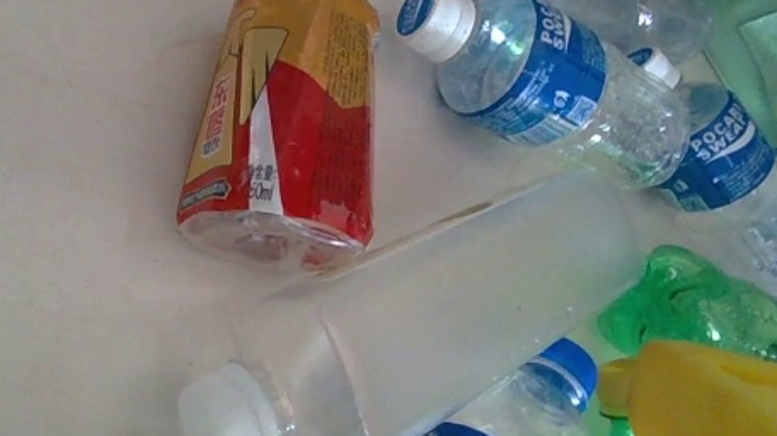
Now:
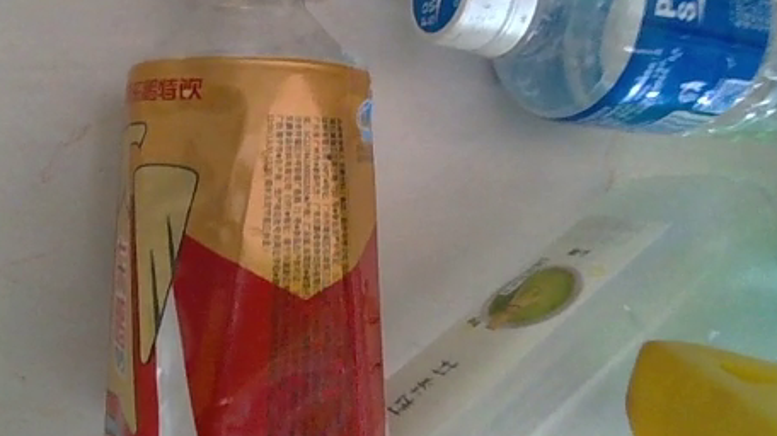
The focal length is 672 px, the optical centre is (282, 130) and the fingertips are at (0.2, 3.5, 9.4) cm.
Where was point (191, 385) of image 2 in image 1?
[274, 132]
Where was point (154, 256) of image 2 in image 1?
[254, 71]
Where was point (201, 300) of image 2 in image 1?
[284, 91]
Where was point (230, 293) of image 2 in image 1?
[303, 88]
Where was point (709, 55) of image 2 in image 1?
[571, 72]
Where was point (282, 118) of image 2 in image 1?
[339, 12]
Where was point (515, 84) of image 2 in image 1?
[450, 85]
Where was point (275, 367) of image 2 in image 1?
[322, 137]
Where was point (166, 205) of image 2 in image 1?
[265, 46]
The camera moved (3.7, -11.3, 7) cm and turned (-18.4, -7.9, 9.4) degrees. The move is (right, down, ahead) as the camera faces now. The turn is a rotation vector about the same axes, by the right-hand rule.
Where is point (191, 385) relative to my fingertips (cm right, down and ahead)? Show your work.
Same point in image 1: (274, 132)
Lens distortion: small
With the camera's turn undone = (274, 132) rotated by (18.4, 7.9, -9.4) degrees = (351, -98)
Disparity in y = -98 - 385 = -483 px
Pixels from centre = -98 - 130 = -228 px
Depth = (focal length * move down - pixels from centre * move ahead) / disparity = (672 * (-11.3) - (-228) * 7) / (-483) = (-7593.6 - (-1596)) / (-483) = -5997.6 / (-483) = 12.4 cm
Right of the camera = (x - centre x) * depth / focal length = (191 - 282) * 12.4 / 672 = -1.7 cm
Down from the camera = (y - centre y) * depth / focal length = (385 - 130) * 12.4 / 672 = 4.7 cm
From the fingertips = (right, down, depth) - fingertips = (-1.7, 4.7, 12.4) - (0.2, 3.5, 9.4) = (-1.9, 1.2, 3.0) cm
If I closed now, would that point be between the fingertips? no
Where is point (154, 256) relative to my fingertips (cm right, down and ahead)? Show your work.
Same point in image 1: (254, 71)
Lens distortion: small
With the camera's turn undone = (254, 71) rotated by (18.4, 7.9, -9.4) degrees = (320, -163)
Disparity in y = -163 - 256 = -419 px
Pixels from centre = -163 - 130 = -293 px
Depth = (focal length * move down - pixels from centre * move ahead) / disparity = (672 * (-11.3) - (-293) * 7) / (-419) = (-7593.6 - (-2051)) / (-419) = -5542.6 / (-419) = 13.2 cm
Right of the camera = (x - centre x) * depth / focal length = (154 - 282) * 13.2 / 672 = -2.5 cm
Down from the camera = (y - centre y) * depth / focal length = (256 - 130) * 13.2 / 672 = 2.5 cm
From the fingertips = (right, down, depth) - fingertips = (-2.5, 2.5, 13.2) - (0.2, 3.5, 9.4) = (-2.7, -1.0, 3.8) cm
If I closed now, would that point be between the fingertips? no
